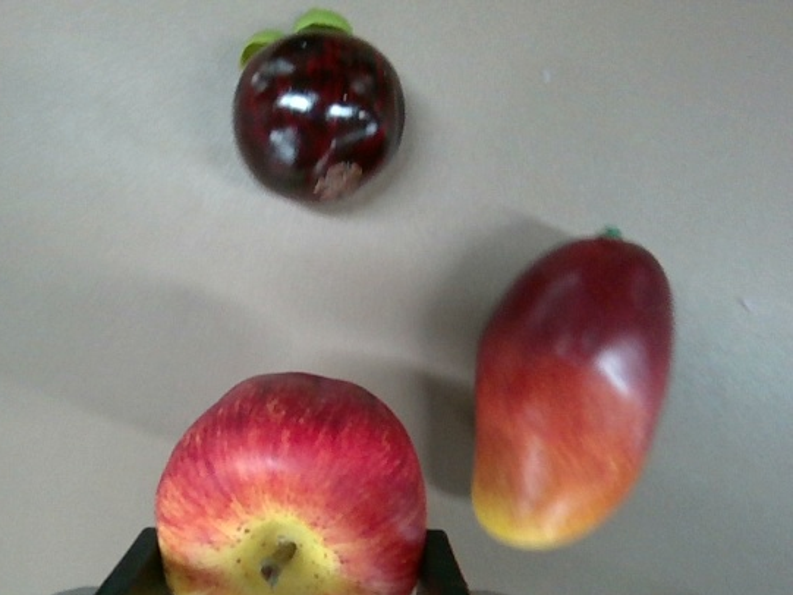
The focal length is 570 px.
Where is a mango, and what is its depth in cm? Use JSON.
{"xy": [572, 393], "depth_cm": 18.9}
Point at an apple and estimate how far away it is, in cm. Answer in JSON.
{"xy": [290, 506], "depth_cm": 13.0}
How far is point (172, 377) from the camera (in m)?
0.260
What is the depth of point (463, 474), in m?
0.257
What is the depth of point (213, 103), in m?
0.235
